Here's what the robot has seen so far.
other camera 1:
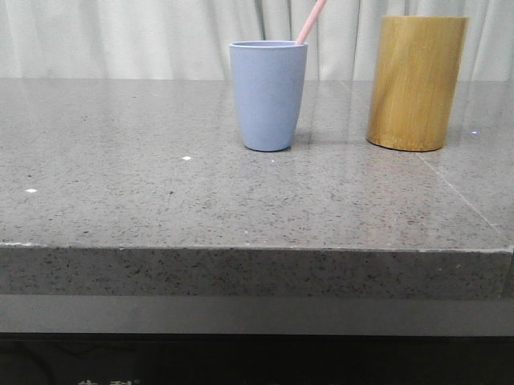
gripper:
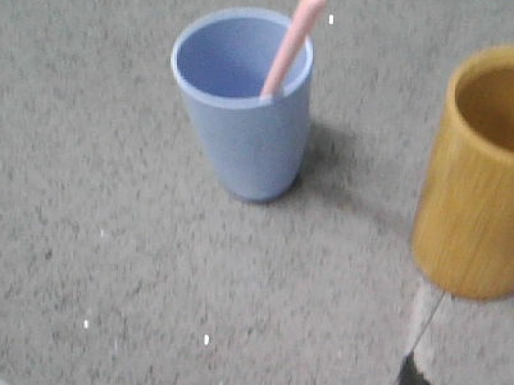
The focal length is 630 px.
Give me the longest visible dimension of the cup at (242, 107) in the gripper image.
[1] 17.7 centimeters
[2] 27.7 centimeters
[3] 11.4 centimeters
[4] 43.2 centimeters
[3]
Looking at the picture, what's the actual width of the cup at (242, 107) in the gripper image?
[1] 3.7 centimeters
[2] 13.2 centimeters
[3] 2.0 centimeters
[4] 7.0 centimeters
[4]
